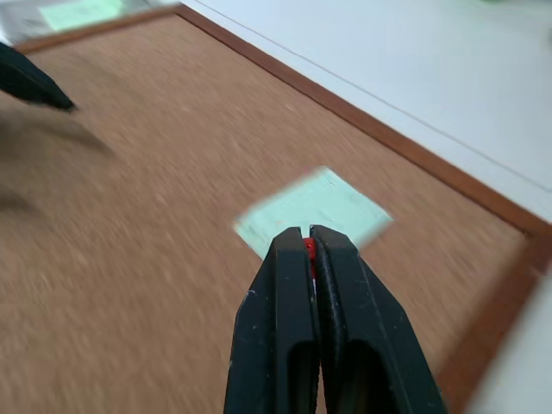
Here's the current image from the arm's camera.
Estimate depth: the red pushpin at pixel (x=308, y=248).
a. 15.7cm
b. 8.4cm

b. 8.4cm

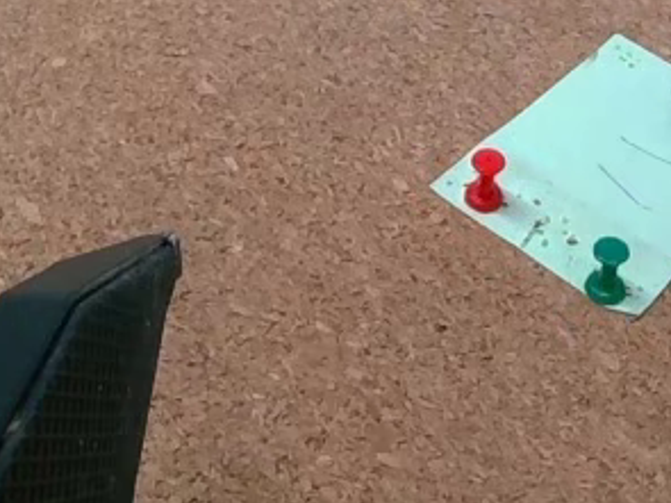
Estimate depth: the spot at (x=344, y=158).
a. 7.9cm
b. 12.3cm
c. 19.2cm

c. 19.2cm

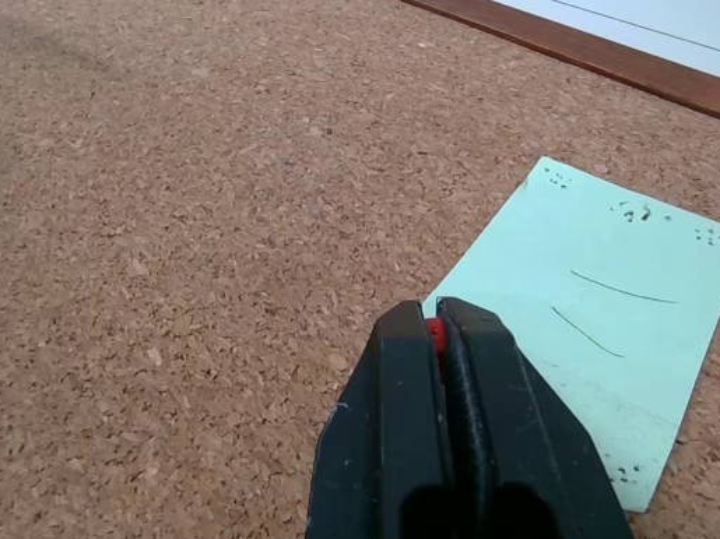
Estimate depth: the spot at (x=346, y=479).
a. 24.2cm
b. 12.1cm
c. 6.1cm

c. 6.1cm

